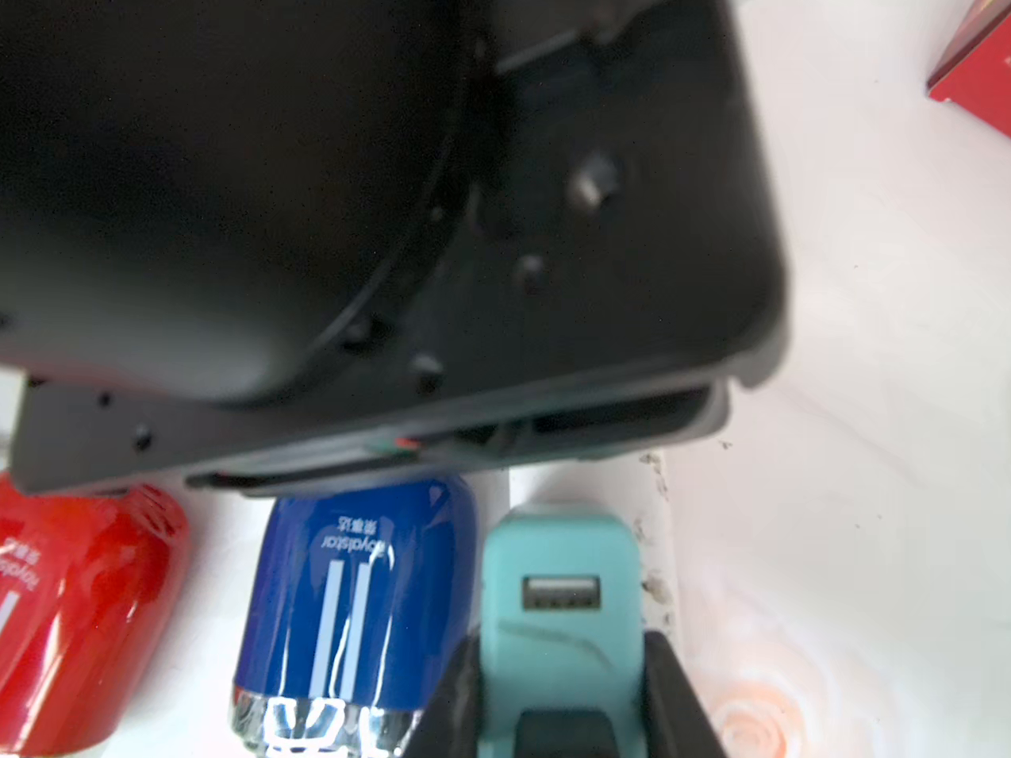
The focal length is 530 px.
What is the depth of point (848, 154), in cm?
18.4
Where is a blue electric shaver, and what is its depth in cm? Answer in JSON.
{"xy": [353, 596], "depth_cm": 12.6}
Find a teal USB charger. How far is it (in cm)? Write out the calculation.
Position in the image: (558, 596)
Edges: (480, 657), (643, 657)
Span in the image = 643 − 480 = 163 px
Real span ≈ 2.3 cm
Depth = focal length × real span ÷ span in the image = 530 × 2.3 ÷ 163 = 7.5 cm
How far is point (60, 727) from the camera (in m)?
0.12
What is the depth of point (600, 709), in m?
0.07
